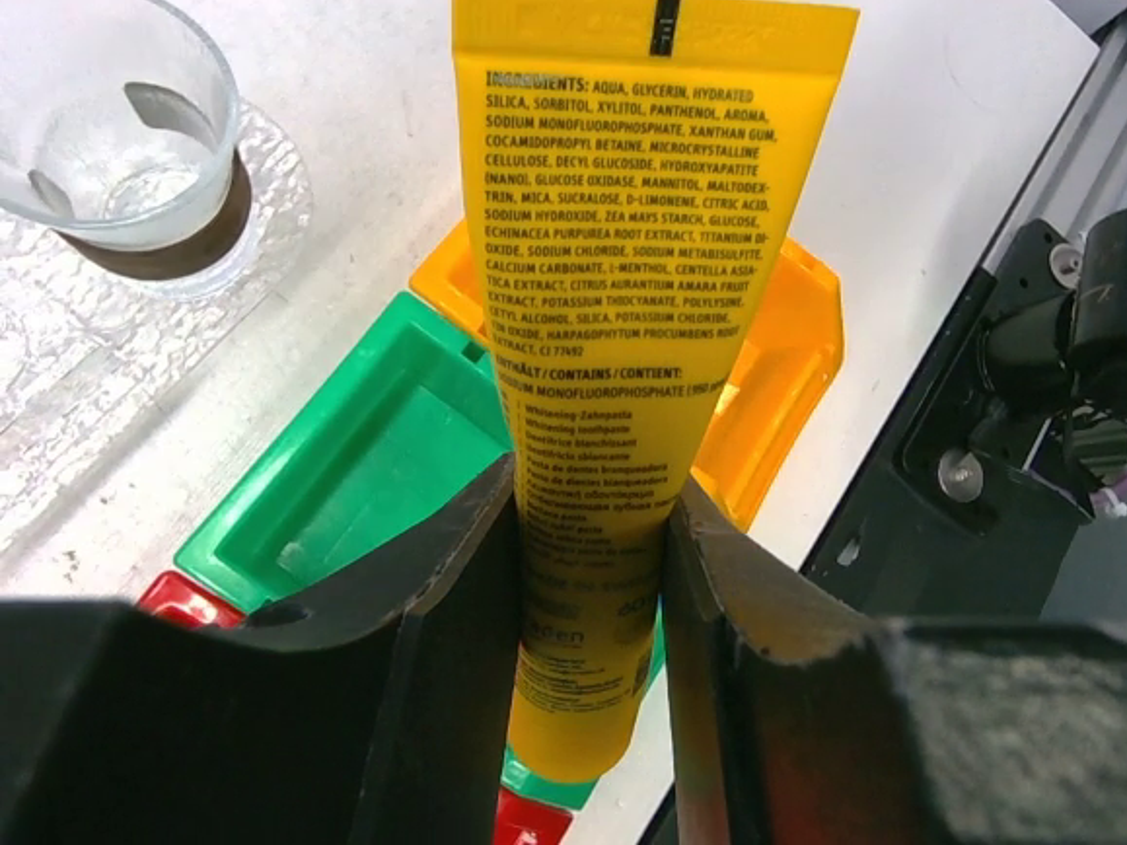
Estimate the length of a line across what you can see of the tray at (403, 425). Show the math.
True size ≈ 11.8 cm
Opposite edges: (247, 611), (475, 345)
Size in the image = √((475 - 247)² + (611 - 345)²) = 350 px
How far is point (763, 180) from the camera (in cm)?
9.2
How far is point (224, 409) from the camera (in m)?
0.328
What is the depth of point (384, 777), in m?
0.061
